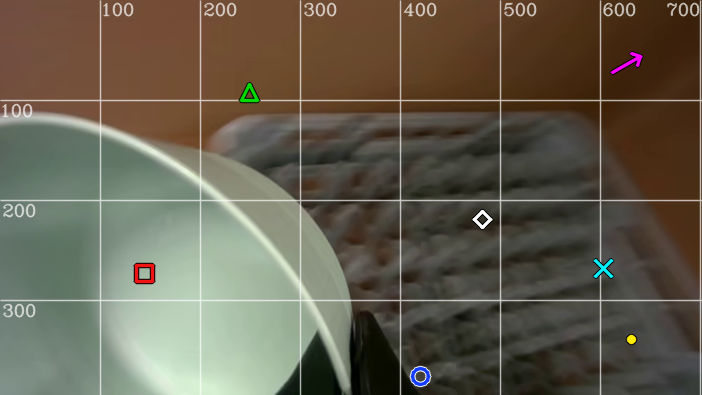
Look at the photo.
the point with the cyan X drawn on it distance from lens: 459 millimetres.
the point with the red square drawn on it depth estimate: 128 millimetres.
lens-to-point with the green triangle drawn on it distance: 411 millimetres.
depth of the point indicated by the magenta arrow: 483 millimetres.
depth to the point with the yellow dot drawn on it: 409 millimetres.
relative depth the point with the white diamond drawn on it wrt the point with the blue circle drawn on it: 107 millimetres.
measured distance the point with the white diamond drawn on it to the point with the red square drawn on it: 421 millimetres.
